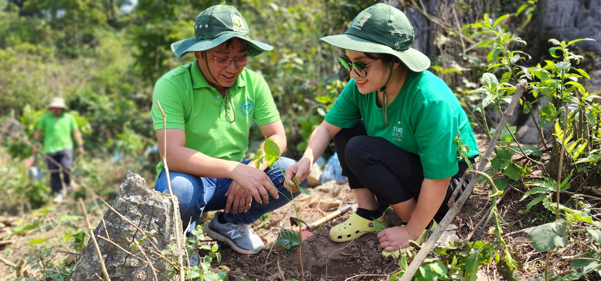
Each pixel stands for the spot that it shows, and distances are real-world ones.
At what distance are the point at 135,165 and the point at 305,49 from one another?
3748mm

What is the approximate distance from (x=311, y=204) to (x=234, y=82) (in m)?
1.12

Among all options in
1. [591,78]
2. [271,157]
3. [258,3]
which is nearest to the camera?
[271,157]

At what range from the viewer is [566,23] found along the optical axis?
10.6 ft

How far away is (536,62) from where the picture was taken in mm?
3262

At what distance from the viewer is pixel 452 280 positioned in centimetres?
146

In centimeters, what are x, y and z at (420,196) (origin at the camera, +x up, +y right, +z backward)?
(-24, 52, -168)

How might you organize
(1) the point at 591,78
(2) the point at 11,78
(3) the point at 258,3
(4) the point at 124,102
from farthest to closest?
1. (2) the point at 11,78
2. (4) the point at 124,102
3. (3) the point at 258,3
4. (1) the point at 591,78

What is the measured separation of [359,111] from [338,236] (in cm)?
67

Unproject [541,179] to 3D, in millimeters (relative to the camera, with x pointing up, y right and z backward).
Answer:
(-189, 1175, -1903)

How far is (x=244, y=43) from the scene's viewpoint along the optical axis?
212 centimetres

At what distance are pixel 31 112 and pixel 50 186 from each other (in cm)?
226

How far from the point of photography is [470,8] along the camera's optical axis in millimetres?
3508

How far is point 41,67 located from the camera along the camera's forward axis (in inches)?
520

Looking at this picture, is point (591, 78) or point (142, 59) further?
point (142, 59)

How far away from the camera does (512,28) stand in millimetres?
3588

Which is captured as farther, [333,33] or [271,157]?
[333,33]

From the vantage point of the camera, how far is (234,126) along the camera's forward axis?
228 cm

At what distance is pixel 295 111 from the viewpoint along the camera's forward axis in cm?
539

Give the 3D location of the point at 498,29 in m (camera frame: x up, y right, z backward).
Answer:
(0.75, 1.34, -2.64)

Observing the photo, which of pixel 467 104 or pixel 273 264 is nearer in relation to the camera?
pixel 273 264

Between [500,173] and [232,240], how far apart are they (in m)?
1.52

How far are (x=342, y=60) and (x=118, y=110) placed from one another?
28.1ft
